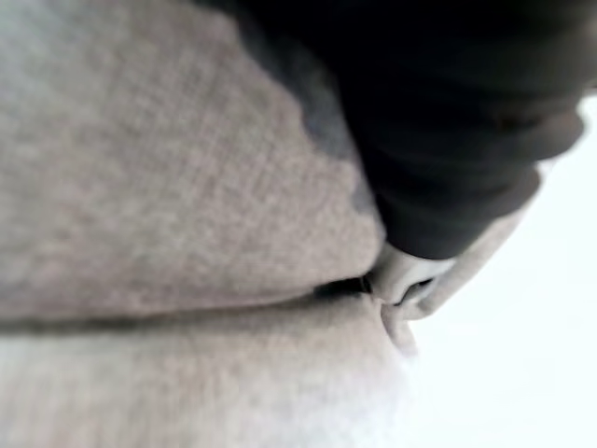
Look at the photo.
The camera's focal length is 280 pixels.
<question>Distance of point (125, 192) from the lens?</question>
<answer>4.9 cm.</answer>
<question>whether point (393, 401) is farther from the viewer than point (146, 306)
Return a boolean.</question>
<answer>True</answer>
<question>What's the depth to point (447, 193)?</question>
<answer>6.2 cm.</answer>
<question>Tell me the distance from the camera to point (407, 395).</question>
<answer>9.2 cm.</answer>
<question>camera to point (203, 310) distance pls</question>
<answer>6.9 cm.</answer>
